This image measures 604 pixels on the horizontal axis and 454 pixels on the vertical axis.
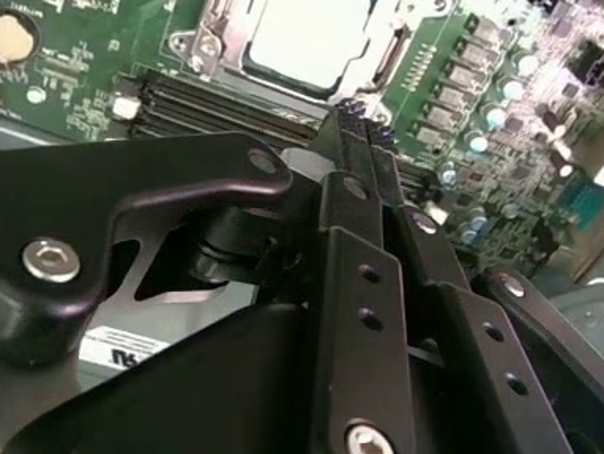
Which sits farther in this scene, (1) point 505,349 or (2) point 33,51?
(2) point 33,51

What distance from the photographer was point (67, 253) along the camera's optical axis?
7.4cm

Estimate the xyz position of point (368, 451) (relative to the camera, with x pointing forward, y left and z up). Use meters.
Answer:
(0.064, -0.007, -0.023)

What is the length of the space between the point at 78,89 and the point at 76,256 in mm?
219

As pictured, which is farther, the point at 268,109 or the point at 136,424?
the point at 268,109

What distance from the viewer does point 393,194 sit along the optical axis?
0.430 ft

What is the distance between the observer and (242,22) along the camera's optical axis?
0.248 meters

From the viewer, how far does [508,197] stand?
0.306m

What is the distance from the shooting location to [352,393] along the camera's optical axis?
0.228ft

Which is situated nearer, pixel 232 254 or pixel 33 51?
pixel 232 254

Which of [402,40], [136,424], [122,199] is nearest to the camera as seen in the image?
[136,424]

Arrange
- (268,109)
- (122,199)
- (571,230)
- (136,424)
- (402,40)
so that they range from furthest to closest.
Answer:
1. (571,230)
2. (268,109)
3. (402,40)
4. (122,199)
5. (136,424)

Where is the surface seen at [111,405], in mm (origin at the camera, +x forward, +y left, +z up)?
(65, 19, -18)

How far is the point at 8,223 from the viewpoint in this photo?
74 millimetres

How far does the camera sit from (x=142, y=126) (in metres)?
0.276

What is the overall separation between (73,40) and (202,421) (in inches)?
9.13

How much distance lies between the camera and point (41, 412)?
0.069m

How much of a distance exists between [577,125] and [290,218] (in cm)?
21.9

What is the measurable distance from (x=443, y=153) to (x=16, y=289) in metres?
0.248

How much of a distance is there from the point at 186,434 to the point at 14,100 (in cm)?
25.1

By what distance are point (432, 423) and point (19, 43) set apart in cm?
24.0

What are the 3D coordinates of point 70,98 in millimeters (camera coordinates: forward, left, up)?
(274, 103, 57)

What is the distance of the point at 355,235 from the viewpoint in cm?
10.0
